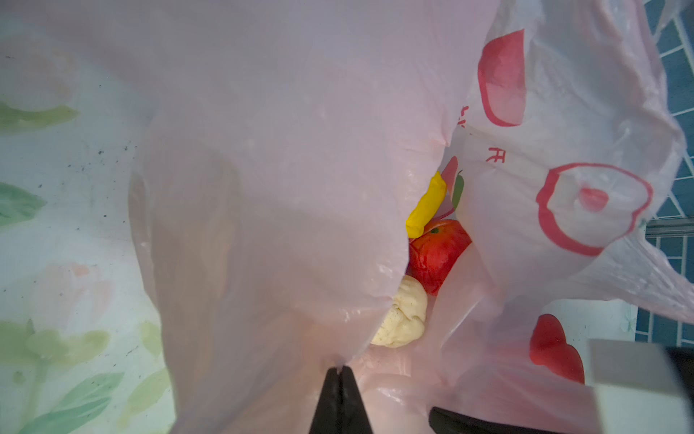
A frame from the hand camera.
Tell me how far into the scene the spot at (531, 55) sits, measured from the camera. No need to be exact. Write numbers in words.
Fourteen centimetres

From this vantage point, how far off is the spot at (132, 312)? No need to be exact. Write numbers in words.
Seventeen centimetres

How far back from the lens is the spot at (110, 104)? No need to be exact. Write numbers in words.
Sixteen centimetres

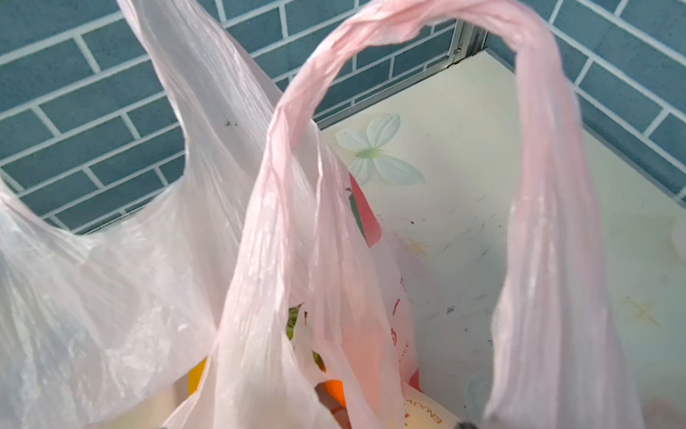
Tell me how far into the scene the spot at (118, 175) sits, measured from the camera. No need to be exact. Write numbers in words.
Forty-three centimetres

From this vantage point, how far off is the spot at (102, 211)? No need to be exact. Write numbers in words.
Forty-five centimetres

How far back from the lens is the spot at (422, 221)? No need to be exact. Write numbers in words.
Forty-two centimetres

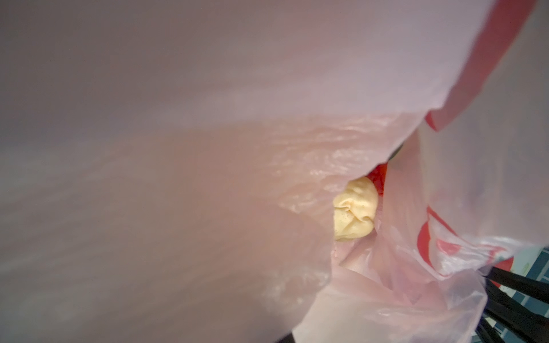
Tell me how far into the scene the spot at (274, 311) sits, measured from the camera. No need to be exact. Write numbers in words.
Eight centimetres

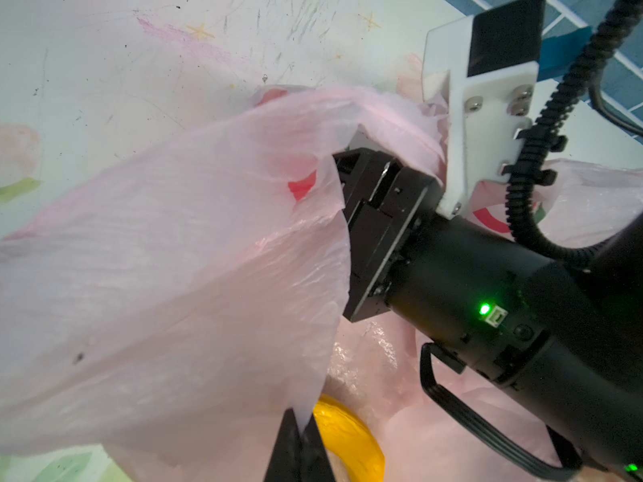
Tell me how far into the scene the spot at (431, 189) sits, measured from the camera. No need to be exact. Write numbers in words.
Twelve centimetres

